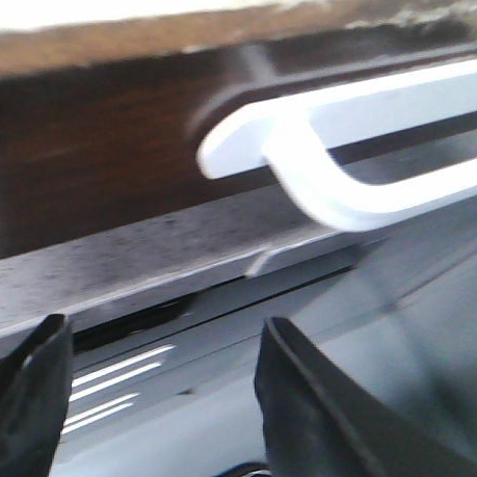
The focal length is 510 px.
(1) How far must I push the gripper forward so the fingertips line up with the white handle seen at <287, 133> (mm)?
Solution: 30 millimeters forward.
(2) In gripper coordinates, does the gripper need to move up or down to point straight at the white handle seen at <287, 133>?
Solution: You'd move up.
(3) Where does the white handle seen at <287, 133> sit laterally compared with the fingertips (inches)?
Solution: Looks like 1.2 inches to the right.
